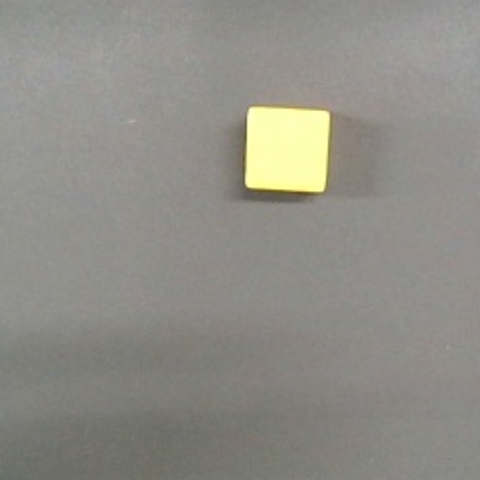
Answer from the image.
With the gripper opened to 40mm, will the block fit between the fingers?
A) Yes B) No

B

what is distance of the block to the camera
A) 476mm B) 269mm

A

